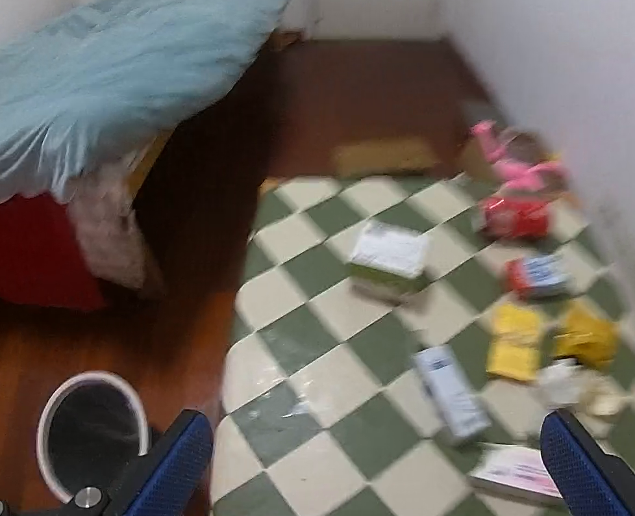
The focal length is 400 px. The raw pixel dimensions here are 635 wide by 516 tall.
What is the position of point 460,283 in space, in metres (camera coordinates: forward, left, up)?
(0.501, -0.187, -0.032)

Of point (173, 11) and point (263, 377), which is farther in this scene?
point (173, 11)

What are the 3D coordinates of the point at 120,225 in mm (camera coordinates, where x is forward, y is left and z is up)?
(762, 414, 75)

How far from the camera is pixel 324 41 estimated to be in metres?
2.368

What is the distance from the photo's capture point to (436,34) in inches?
91.49

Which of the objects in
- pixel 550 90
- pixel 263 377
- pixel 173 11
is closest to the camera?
pixel 263 377

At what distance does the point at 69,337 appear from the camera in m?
0.993

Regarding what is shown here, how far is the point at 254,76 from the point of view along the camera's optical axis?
1.996 meters

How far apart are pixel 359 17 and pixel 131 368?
2405 millimetres

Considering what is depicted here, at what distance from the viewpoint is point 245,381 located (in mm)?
435

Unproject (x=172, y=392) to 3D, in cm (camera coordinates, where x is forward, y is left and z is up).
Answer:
(87.5, 35.7, -30.9)

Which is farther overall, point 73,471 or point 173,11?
point 173,11

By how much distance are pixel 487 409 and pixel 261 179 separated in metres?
1.140

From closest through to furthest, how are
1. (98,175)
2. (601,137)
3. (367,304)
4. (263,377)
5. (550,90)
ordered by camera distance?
(263,377)
(367,304)
(98,175)
(601,137)
(550,90)

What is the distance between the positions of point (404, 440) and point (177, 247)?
3.234ft

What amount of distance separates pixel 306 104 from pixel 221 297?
107.2 cm

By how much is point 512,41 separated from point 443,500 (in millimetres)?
1682

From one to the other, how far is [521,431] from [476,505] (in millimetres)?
98

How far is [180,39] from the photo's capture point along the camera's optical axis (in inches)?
39.33

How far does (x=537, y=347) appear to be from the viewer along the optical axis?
42.9 cm

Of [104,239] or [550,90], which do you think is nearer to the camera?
[104,239]

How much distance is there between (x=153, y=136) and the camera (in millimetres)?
777

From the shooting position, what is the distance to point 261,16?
4.681 feet
